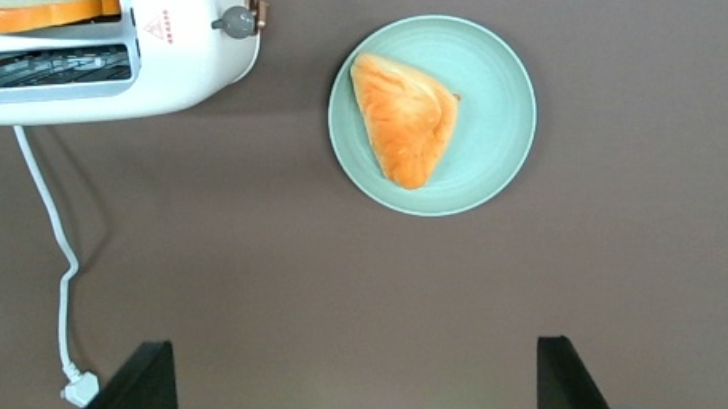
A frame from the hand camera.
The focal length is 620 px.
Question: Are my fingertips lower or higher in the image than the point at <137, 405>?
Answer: Higher

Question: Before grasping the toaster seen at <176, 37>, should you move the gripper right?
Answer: No

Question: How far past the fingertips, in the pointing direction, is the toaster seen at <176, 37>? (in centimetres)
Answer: 29.4 centimetres

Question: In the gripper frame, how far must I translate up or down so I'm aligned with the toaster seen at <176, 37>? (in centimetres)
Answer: 7.7 centimetres up

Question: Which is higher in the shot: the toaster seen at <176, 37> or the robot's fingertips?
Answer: The toaster seen at <176, 37>

